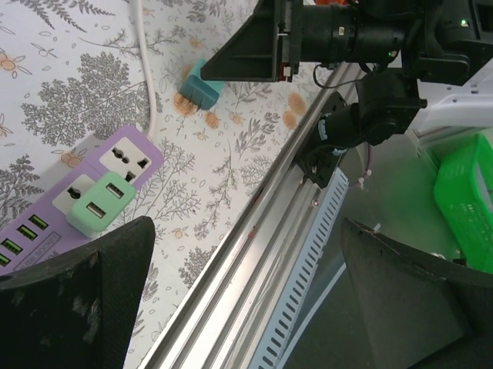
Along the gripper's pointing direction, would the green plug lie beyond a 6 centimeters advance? no
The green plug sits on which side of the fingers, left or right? left
